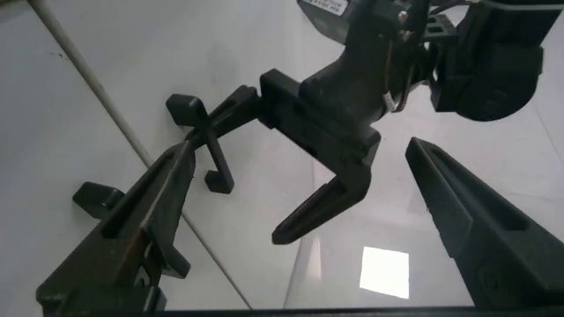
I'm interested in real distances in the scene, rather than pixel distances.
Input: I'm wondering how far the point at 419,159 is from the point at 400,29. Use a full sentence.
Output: The estimated distance from the point at 419,159 to the point at 400,29 is 100 millimeters.
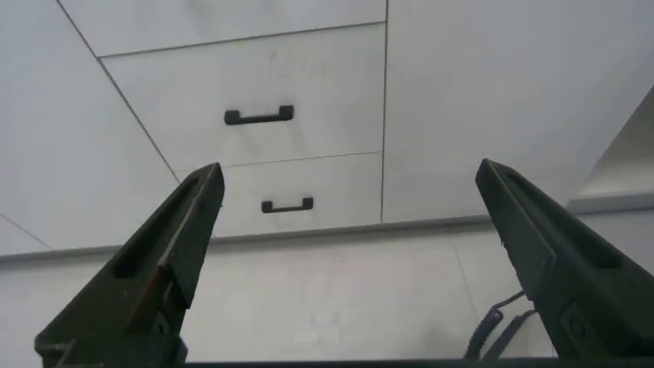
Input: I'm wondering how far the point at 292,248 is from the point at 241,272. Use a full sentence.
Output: The estimated distance from the point at 292,248 to the point at 241,272 is 135 millimeters.
